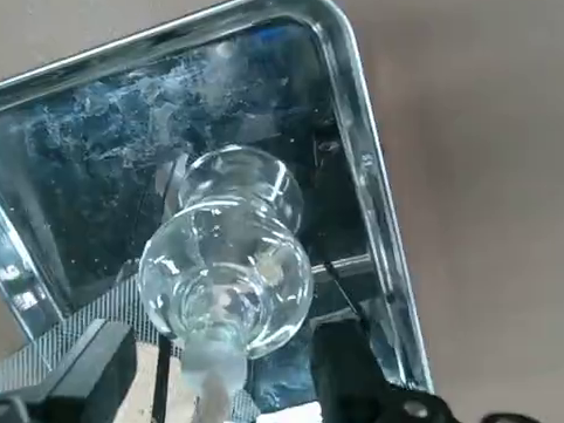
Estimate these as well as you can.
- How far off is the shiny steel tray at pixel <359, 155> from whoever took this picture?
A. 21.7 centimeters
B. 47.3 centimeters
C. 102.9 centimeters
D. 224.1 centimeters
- A.
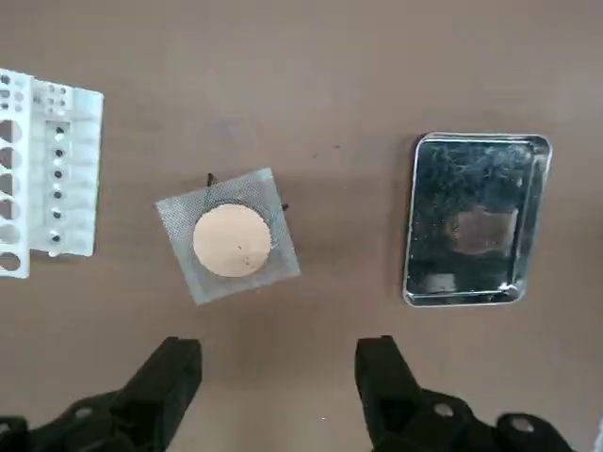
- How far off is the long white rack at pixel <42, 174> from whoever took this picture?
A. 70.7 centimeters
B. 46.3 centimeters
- B.
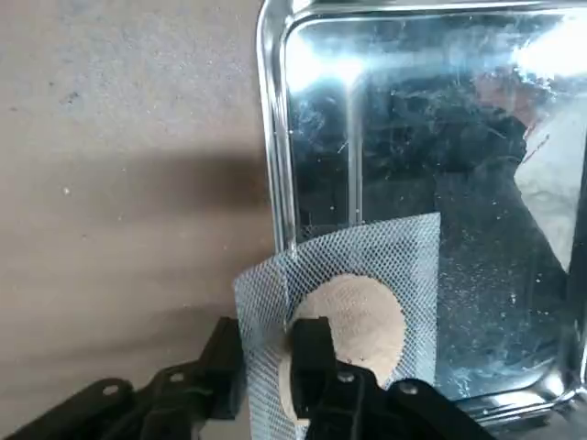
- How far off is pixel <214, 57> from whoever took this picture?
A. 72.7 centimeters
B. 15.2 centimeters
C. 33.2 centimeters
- B.
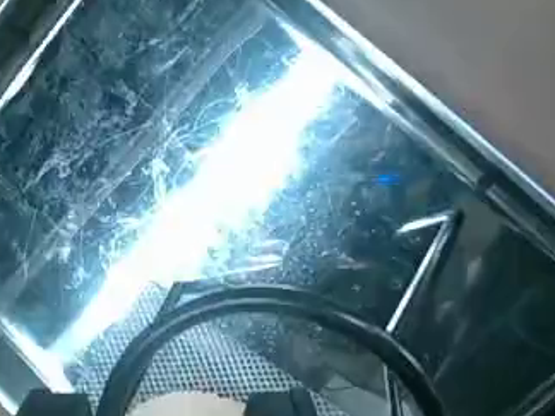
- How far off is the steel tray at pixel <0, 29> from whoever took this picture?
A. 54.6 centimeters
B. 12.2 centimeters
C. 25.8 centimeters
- C.
